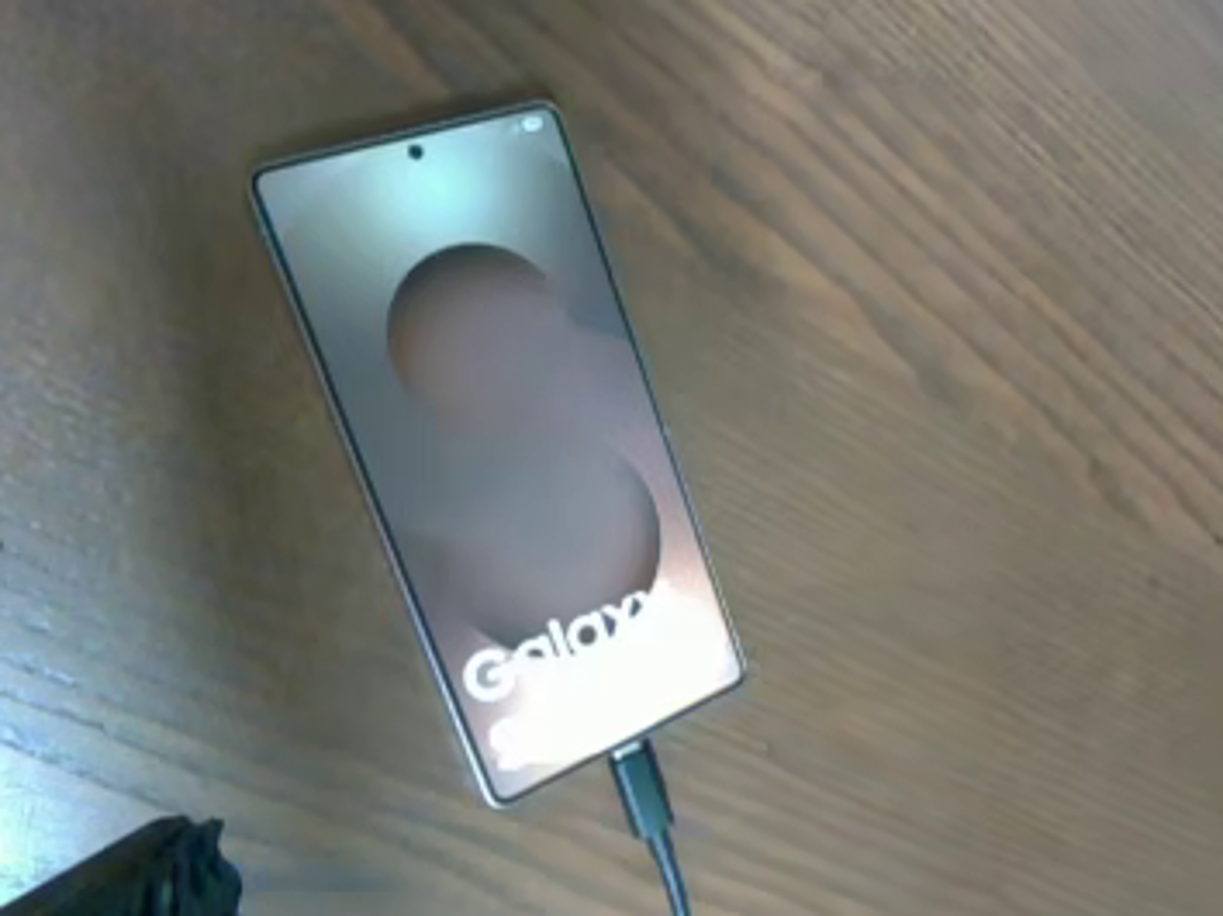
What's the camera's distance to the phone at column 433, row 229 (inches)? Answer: 10.5 in
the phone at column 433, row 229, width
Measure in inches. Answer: 2.9 in
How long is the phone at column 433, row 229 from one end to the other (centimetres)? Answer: 16.0 cm
